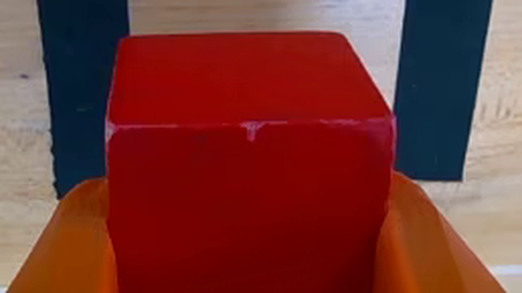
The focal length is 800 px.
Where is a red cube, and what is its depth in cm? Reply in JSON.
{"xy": [245, 140], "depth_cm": 10.6}
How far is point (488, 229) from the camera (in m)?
0.209
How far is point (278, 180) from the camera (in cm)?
10.9
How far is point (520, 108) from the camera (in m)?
0.192
